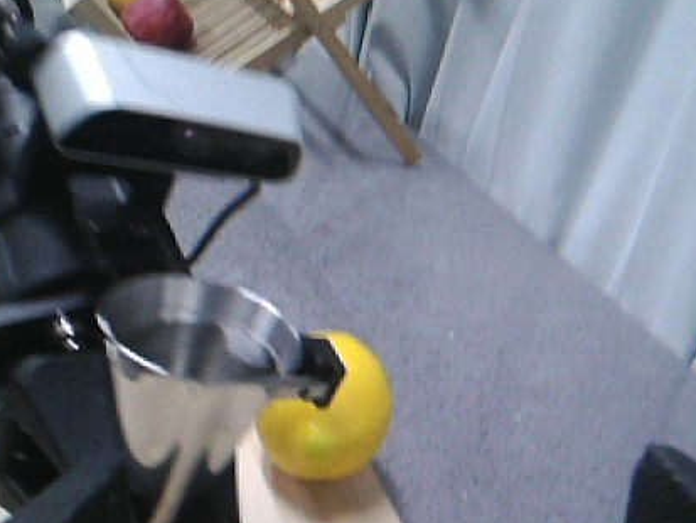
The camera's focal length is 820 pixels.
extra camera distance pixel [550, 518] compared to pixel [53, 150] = 7 inches
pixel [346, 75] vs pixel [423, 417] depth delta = 13 inches
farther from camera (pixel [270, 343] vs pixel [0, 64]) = pixel [0, 64]
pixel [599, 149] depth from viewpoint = 30 inches
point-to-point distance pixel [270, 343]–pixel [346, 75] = 26 inches
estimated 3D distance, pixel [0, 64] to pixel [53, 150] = 3 inches
